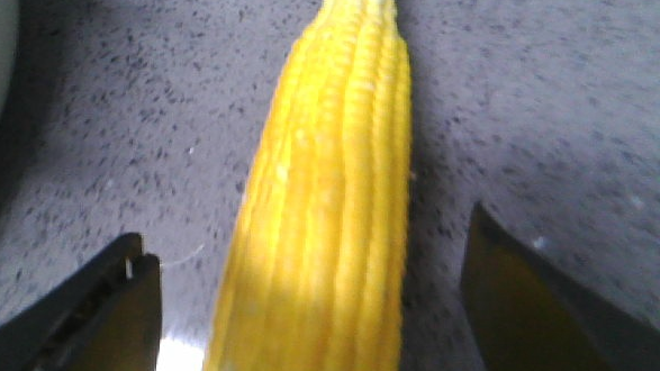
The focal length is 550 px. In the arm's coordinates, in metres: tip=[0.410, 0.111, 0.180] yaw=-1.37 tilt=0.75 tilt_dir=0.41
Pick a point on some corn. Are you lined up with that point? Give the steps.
Corn: pixel (330, 198)
Where the gripper would land if lowered vertically: (328, 279)
Gap right in the image: about 0.001 m
Gap up in the image: about 0.020 m
Image right, in the arm's axes = (cos(yaw), sin(yaw)) = (cos(-1.37), sin(-1.37)) = (0.199, -0.980)
Image up, in the arm's axes = (-sin(yaw), cos(yaw)) = (0.980, 0.199)
Move = gap right * image right + gap up * image up = 0.001 * (0.199, -0.980) + 0.020 * (0.980, 0.199) = (0.020, 0.003) m
Goal = tip + move = (0.410, 0.111) + (0.020, 0.003) = (0.430, 0.114) m
Length of the move = sqrt(0.020^2 + 0.003^2) = 0.02022 m
Lined up (within 0.02 m)? 0.02022 >= 0.02, so no
